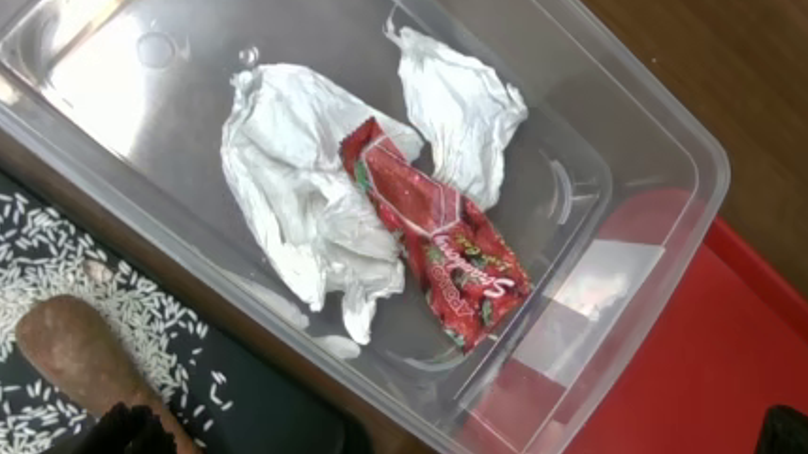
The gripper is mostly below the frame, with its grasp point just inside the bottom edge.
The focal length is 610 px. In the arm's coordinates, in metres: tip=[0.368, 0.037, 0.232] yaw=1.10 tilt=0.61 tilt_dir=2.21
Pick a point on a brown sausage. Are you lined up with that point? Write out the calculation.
Brown sausage: at (68, 341)
Spot straight below the gripper: (326, 321)
Offset right in the image ~ -0.113 m
Offset up in the image ~ -0.006 m
Image right, in the arm's axes = (cos(yaw), sin(yaw)) = (cos(1.10), sin(1.10)) = (0.454, 0.891)
Image up, in the arm's axes = (-sin(yaw), cos(yaw)) = (-0.891, 0.454)
Move = offset right * image right + offset up * image up = -0.113 * (0.454, 0.891) + (-0.006) * (-0.891, 0.454) = (-0.046, -0.103) m
Goal = tip + move = (0.368, 0.037) + (-0.046, -0.103) = (0.322, -0.066) m
Length of the move = sqrt((-0.046)**2 + (-0.103)**2) = 0.113 m
Lined up (within 0.02 m)? 0.113 >= 0.02, so no
